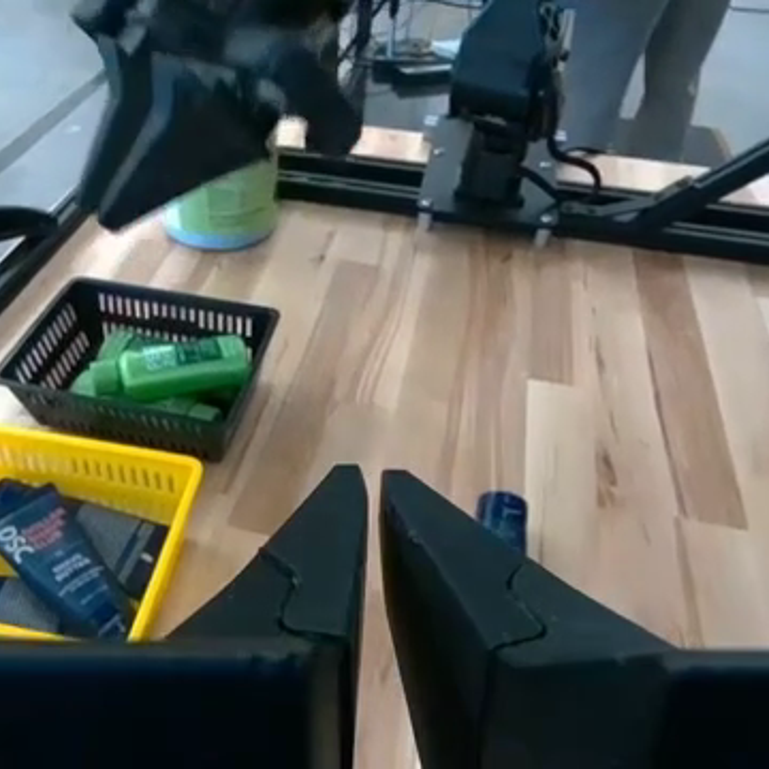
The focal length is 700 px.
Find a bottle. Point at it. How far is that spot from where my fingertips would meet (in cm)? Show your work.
Where the fingertips would meet: pixel (372, 511), depth ≈ 11.0 cm
Bottle: pixel (163, 372), depth ≈ 43.3 cm
Forward = object depth - fingertip depth = 43.3 - 11.0 = 32.3 cm
Right of the fingertips ≈ -10.0 cm
Down from the fingertips ≈ -3.0 cm
Straight-line distance = √(forward² + right² + down²) = √(32.3² + (-10.0)² + (-3.0)²) = 33.9 cm
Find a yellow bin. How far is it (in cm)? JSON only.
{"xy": [135, 479], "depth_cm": 38.8}
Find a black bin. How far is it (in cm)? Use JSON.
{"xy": [97, 308], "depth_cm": 50.3}
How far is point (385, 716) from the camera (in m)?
0.335
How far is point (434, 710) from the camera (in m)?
0.076
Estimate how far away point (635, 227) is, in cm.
62.0
